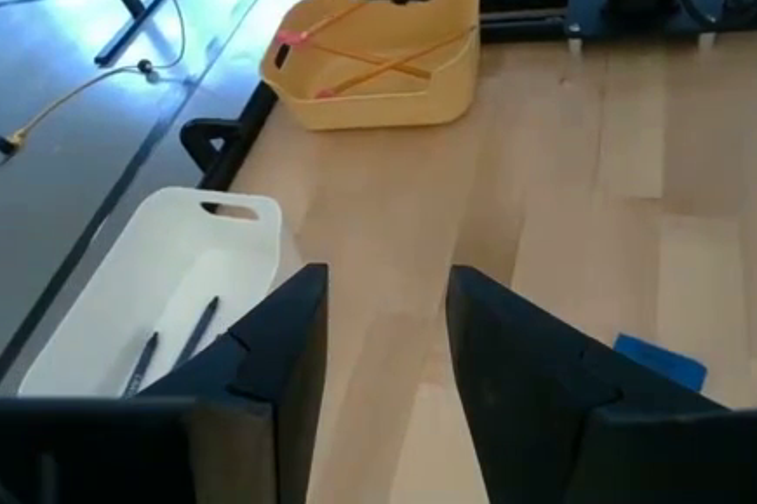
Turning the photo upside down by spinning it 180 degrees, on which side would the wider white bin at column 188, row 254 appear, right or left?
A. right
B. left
A. right
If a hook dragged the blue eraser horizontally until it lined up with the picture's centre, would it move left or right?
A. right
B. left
B. left
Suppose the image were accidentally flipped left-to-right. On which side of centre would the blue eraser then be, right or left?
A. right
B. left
B. left
